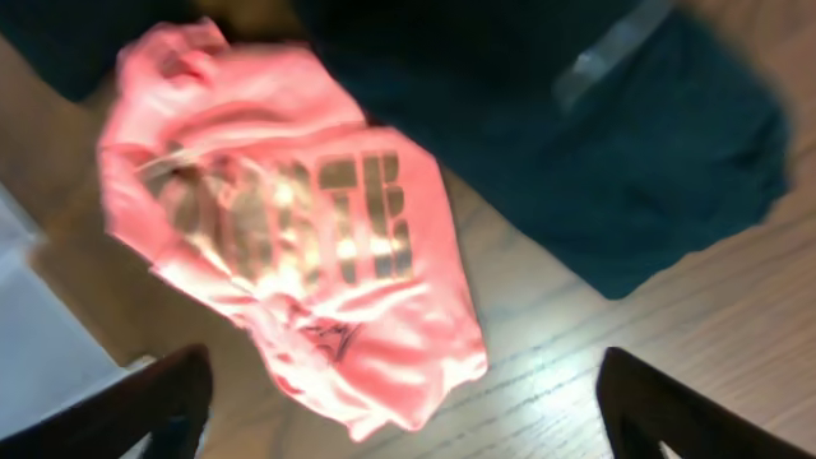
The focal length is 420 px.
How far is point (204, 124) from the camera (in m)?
0.190
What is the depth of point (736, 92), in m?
0.165
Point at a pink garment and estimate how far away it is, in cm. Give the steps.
Pixel: (276, 202)
Opposite edges: (121, 56), (471, 379)
Span in pixels = √((471 − 121)² + (379 − 56)²) = 476 px
Physical span ≈ 24.1 cm
Depth = focal length × physical span ÷ span in pixels = 420 × 24.1 ÷ 476 = 21.3 cm
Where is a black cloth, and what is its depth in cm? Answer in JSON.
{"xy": [630, 177], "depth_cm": 17.9}
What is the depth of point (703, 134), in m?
0.168
